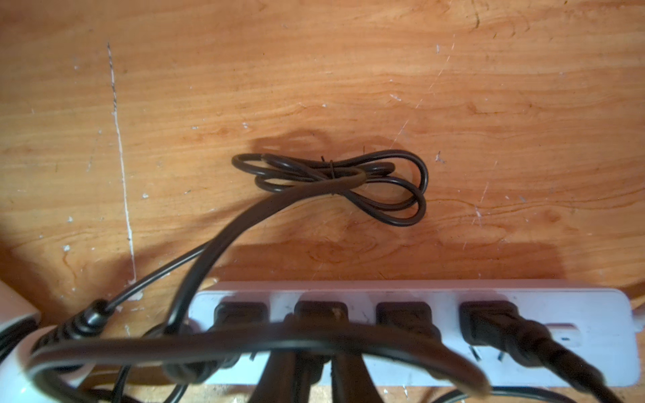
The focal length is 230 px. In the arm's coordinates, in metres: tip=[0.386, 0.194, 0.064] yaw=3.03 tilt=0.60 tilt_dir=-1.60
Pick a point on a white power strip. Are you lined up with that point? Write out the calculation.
White power strip: pixel (572, 300)
Where the gripper would land if lowered vertically: (319, 305)
Error right in the picture ≈ 0.130 m
Error up in the picture ≈ 0.006 m
Picture right, in the arm's axes = (cos(yaw), sin(yaw)) = (cos(3.03), sin(3.03)) = (-0.994, 0.111)
Picture up, in the arm's axes = (-sin(yaw), cos(yaw)) = (-0.111, -0.994)
Move = error right × picture right + error up × picture up = 0.130 × (-0.994, 0.111) + 0.006 × (-0.111, -0.994) = (-0.130, 0.008) m
Goal = tip + move = (0.386, 0.194) + (-0.130, 0.008) = (0.256, 0.202) m
Length of the move = √((-0.130)² + 0.008²) = 0.130 m
Lined up (within 0.02 m)? 0.130 ≥ 0.02, so no
